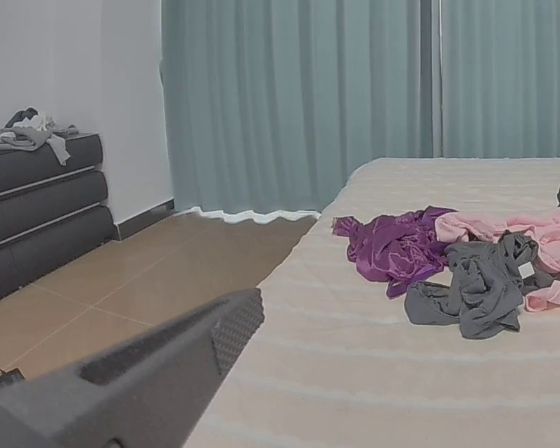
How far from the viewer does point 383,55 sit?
5.283 feet

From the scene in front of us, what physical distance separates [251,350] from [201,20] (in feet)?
6.395

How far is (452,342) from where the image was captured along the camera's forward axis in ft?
1.487

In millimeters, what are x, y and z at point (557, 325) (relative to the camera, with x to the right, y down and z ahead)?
(354, 165, 410)

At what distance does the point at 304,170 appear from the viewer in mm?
2012

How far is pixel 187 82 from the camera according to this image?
210.2 centimetres

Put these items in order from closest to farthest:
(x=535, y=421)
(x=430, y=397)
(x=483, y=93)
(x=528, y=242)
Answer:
(x=535, y=421)
(x=430, y=397)
(x=528, y=242)
(x=483, y=93)

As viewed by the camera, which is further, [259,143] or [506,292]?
[259,143]

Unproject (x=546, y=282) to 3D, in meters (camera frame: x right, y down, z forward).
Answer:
(0.393, 0.116, 0.473)

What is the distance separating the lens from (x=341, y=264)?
716 millimetres

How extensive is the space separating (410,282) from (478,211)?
393 millimetres

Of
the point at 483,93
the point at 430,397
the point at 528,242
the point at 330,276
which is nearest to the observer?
the point at 430,397

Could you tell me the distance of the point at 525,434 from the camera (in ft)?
0.968

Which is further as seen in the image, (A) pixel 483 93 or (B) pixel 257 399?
(A) pixel 483 93

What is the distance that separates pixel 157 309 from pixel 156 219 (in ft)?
3.147

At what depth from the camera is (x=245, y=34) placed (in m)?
1.861

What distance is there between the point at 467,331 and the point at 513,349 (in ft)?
0.212

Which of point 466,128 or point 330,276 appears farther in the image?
point 466,128

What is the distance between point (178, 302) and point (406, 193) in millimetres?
923

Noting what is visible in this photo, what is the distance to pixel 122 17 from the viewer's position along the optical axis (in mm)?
1773

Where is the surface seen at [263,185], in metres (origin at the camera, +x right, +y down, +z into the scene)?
(-0.096, -0.214, 2.154)

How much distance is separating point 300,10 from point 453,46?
2.704 ft

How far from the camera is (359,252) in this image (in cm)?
70.4
